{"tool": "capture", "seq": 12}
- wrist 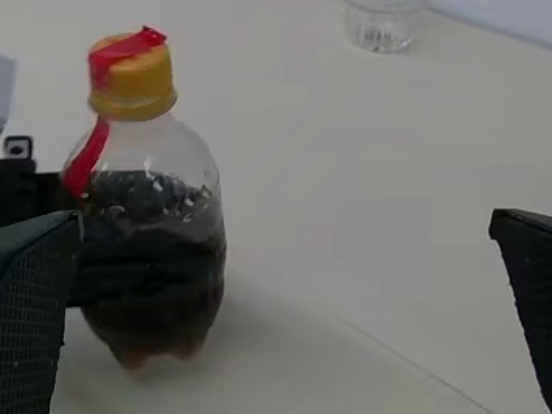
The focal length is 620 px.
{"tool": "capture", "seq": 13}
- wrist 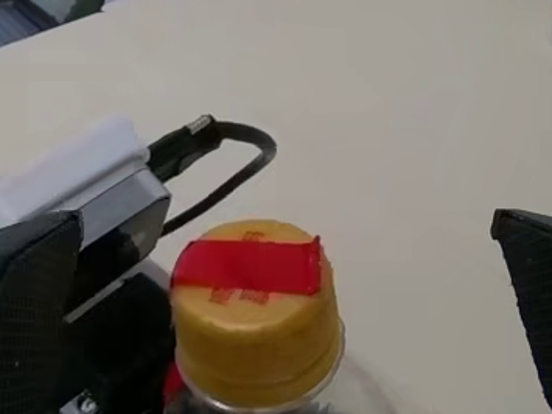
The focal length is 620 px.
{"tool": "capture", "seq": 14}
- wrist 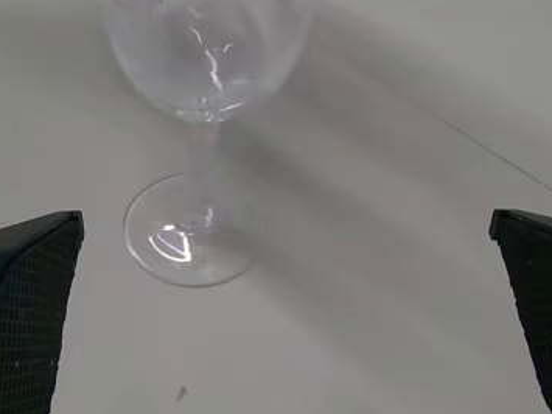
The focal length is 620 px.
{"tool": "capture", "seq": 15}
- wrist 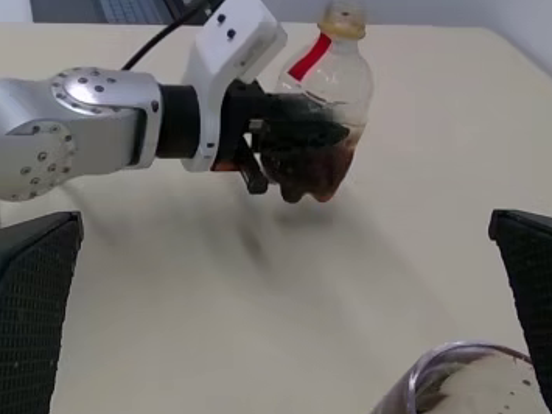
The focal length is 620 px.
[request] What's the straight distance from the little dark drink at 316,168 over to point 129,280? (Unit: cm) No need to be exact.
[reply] Looks like 15 cm.
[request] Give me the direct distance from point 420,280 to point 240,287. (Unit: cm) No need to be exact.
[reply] Straight line: 14 cm.
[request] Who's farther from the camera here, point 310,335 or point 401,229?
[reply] Point 401,229 is the farther one.
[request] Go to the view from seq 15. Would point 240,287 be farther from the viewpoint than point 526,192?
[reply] No
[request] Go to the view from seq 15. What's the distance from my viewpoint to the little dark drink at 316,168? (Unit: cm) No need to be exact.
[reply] It's 44 cm away.
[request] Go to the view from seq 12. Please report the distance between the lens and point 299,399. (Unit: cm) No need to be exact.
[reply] That's 31 cm.
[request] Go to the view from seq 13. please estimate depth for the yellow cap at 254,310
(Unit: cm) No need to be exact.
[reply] 10 cm or so.
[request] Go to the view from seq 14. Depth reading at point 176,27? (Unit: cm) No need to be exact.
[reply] I'd say 18 cm.
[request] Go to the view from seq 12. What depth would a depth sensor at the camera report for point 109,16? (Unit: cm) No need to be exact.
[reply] Its depth is about 61 cm.
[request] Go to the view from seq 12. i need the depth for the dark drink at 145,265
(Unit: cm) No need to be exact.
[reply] That's 24 cm.
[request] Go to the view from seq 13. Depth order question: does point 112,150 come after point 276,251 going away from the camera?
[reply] Yes
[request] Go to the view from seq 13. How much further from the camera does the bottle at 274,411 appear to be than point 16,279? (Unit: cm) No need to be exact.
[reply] Looks like 3 cm.
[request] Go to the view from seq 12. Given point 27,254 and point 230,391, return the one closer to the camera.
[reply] Point 27,254 is nearer the lens.
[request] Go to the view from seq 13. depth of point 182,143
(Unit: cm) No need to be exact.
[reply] It's roughly 18 cm from the lens.
